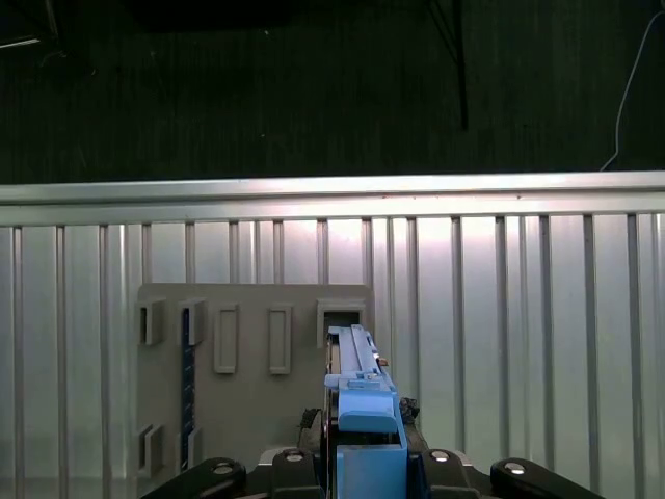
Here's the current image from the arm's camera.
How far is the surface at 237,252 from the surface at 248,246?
1.1 cm
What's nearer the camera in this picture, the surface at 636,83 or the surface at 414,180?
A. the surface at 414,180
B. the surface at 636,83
A. the surface at 414,180
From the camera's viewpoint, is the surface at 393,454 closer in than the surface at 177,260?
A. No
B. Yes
B. Yes
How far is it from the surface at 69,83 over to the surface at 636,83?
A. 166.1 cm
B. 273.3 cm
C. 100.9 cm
A. 166.1 cm
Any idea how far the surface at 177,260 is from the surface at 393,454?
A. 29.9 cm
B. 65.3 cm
A. 29.9 cm
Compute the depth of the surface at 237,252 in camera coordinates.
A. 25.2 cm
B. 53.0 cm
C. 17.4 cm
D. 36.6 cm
D. 36.6 cm
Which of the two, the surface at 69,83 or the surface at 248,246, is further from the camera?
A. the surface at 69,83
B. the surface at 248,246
A. the surface at 69,83
